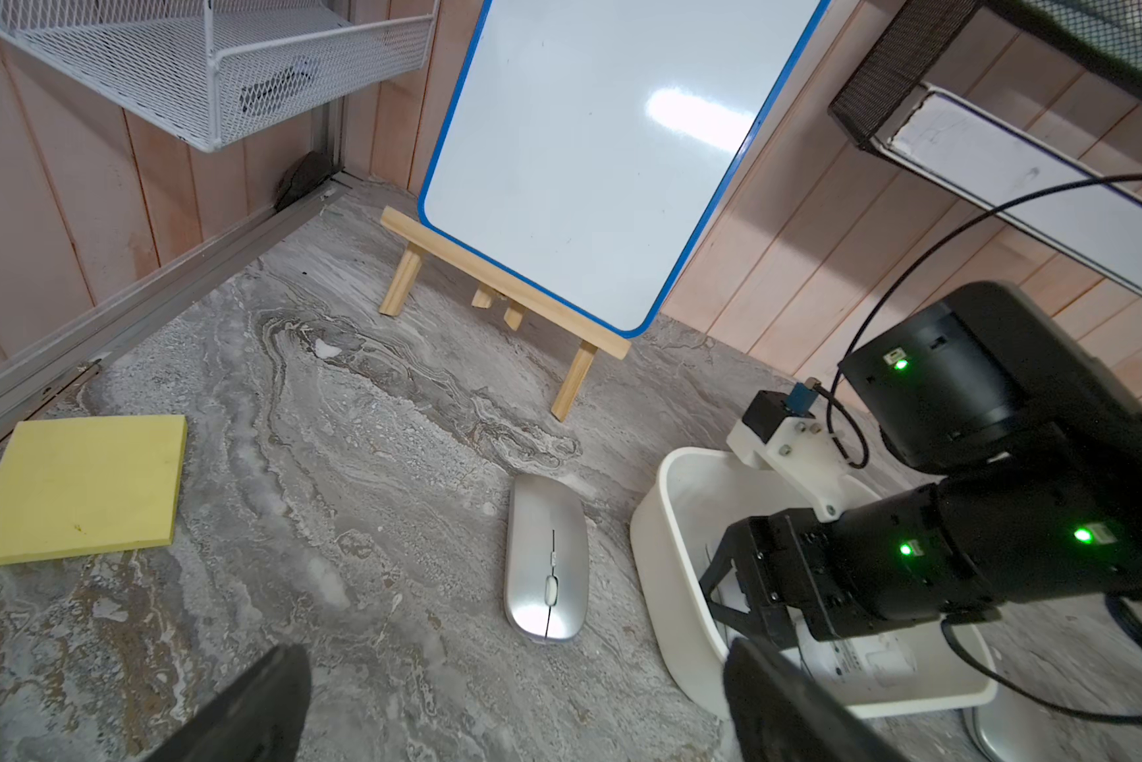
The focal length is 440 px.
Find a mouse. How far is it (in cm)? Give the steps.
Position in the image: (548, 548)
Edge pixels: (544, 642), (550, 479)
Size in pixels = sqrt((550 - 544)**2 + (642 - 479)**2) = 163 px
Physical size ~ 10.4 cm
Distance from the camera = focal length * physical size / size in pixels = 440 * 10.4 / 163 = 28.1 cm
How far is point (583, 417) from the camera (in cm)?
40.5
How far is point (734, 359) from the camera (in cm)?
56.8
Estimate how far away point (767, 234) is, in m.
0.531
